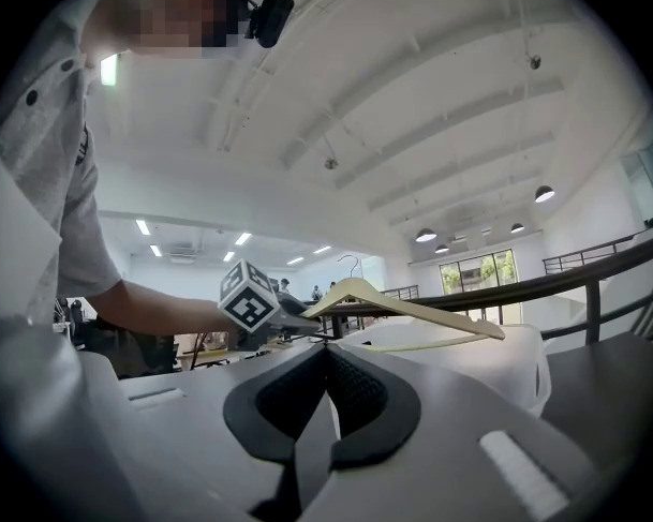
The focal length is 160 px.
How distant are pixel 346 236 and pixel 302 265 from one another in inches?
104.96

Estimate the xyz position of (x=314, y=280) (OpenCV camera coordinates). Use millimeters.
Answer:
(-419, 688, 5704)

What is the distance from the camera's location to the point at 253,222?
231.3 centimetres

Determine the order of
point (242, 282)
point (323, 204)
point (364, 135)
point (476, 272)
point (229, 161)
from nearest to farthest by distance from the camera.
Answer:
point (242, 282), point (229, 161), point (364, 135), point (323, 204), point (476, 272)

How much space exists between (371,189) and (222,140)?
352.6cm

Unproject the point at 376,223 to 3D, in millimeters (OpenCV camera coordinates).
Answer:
(1688, -1264, 5222)

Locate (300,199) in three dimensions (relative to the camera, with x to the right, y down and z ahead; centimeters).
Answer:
(-51.3, -121.6, 309.2)

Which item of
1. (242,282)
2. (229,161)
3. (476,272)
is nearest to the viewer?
(242,282)

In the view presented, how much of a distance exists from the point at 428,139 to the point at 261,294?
154.81 inches

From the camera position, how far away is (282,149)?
2529 millimetres

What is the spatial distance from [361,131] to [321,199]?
5.368 feet

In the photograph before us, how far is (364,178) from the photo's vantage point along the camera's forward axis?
3.62 m

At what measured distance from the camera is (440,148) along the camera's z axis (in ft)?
8.58

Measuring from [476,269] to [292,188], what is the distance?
21.988 ft

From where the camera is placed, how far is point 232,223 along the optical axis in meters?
2.08

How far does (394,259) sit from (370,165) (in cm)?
347.5

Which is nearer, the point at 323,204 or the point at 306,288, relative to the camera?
the point at 323,204

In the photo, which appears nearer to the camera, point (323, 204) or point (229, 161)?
point (229, 161)

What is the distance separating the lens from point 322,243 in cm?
347.6

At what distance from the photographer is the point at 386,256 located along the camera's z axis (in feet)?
17.06

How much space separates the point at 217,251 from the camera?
5039 millimetres

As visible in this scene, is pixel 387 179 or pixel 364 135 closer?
pixel 364 135

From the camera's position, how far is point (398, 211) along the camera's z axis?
5.01 m
